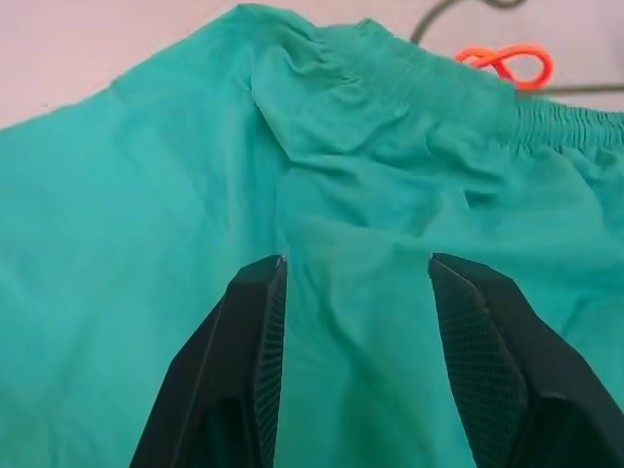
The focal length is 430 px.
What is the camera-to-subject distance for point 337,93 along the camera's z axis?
0.207 metres

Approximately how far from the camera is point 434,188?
0.189 meters

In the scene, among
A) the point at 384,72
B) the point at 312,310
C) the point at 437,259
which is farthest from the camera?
the point at 384,72

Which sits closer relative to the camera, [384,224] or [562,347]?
[562,347]

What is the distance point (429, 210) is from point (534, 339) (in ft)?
0.399

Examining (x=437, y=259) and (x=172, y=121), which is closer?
(x=437, y=259)

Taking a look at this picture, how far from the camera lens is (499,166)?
0.188 meters

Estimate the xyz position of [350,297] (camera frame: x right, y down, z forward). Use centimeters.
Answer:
(1.4, 2.3, 15.7)

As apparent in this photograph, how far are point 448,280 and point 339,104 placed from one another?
0.138 m

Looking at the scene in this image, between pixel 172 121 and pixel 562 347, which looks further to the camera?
pixel 172 121

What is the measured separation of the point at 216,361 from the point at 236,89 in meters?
0.177

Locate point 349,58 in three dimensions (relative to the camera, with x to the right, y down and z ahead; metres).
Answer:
(0.019, -0.088, 0.212)

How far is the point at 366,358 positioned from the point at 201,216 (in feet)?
0.303

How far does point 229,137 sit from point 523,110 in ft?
0.448

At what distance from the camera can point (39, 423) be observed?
14.2cm

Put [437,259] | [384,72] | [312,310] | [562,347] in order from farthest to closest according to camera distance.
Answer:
[384,72] → [312,310] → [437,259] → [562,347]

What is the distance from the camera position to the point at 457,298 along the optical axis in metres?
0.084

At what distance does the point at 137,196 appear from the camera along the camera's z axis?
19.0 centimetres

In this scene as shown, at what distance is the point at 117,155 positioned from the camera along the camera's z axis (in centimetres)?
20.1

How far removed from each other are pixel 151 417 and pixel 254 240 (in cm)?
12.0

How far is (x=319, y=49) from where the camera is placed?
0.214 meters

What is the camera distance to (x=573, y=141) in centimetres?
18.5

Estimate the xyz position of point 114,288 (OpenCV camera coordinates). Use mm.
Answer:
(-77, 21, 169)
